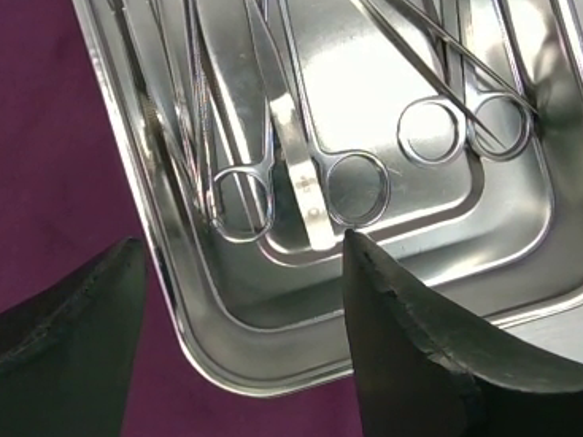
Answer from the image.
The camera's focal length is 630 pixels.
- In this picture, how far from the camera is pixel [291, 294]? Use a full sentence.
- The range from the camera to pixel [291, 294] is 0.260 m.
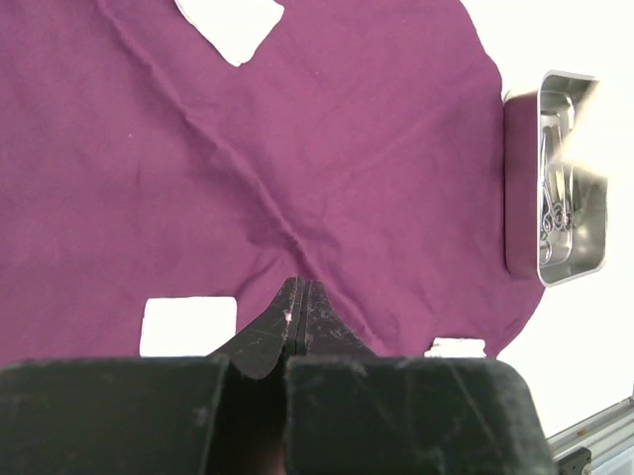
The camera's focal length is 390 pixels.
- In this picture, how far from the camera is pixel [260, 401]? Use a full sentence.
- The range from the camera to pixel [260, 401] is 0.047 m.
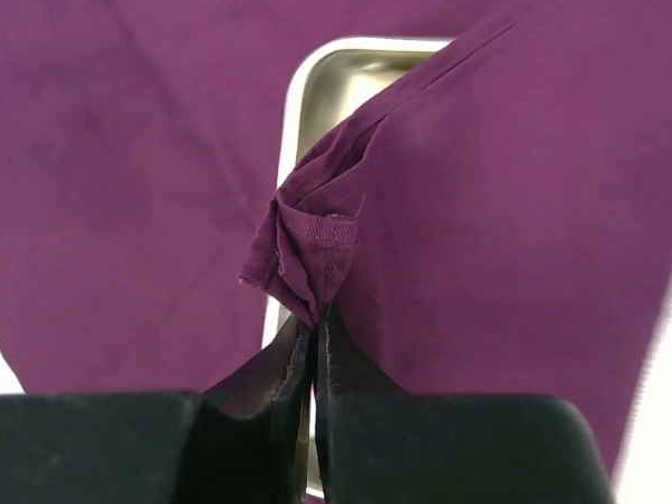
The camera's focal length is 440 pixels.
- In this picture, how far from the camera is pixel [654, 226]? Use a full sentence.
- The range from the camera to pixel [654, 226] is 0.184 m.
